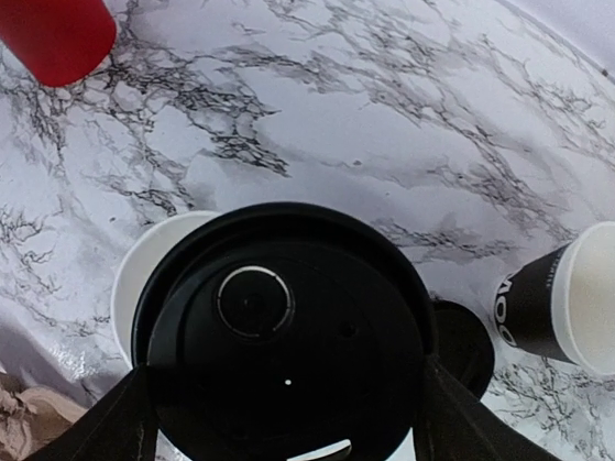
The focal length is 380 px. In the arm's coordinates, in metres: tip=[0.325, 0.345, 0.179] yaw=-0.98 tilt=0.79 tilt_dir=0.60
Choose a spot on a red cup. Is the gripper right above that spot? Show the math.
Red cup: at (43, 6)
Going straight down, the gripper lands at: (285, 387)
Gap right in the picture ≈ -0.192 m
Gap up in the picture ≈ 0.244 m
Picture right, in the arm's axes = (cos(yaw), sin(yaw)) = (cos(-0.98), sin(-0.98)) = (0.557, -0.830)
Picture up, in the arm's axes = (-sin(yaw), cos(yaw)) = (0.830, 0.557)
Move = gap right · picture right + gap up · picture up = -0.192 · (0.557, -0.830) + 0.244 · (0.830, 0.557) = (0.096, 0.295) m
Target = tip + move = (0.325, 0.345) + (0.096, 0.295) = (0.421, 0.640) m
Distance to move = √(0.096² + 0.295²) = 0.310 m
Lined up (within 0.02 m)? 0.310 ≥ 0.02, so no
